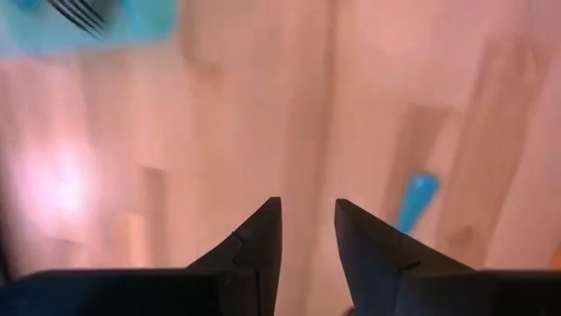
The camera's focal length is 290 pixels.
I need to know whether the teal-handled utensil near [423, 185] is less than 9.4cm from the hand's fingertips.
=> no
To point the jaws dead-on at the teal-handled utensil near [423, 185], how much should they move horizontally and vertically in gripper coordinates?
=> right 10.1cm, down 3.9cm
